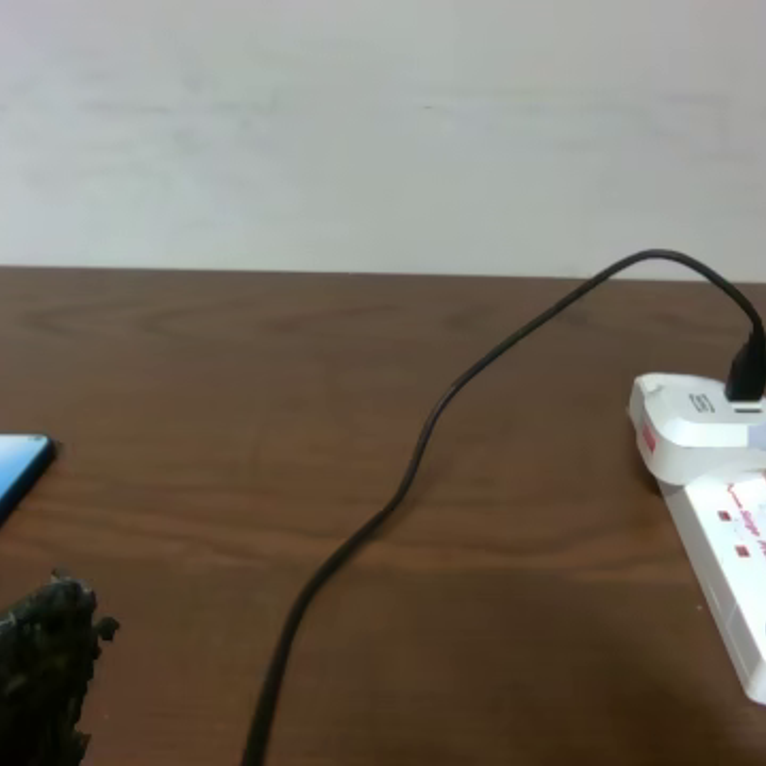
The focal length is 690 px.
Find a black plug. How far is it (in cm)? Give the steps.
Position in the image: (750, 369)
Opposite edges: (741, 401), (761, 330)
Size in the image = sqrt((761 - 741)^2 + (401 - 330)^2) = 74 px
True size: about 3.6 cm
Distance = focal length * true size / size in the image = 690 * 3.6 / 74 = 33.6 cm
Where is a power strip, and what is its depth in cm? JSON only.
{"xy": [718, 443], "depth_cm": 32.3}
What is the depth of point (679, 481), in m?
0.336
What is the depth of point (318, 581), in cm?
31.2
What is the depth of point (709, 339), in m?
0.516
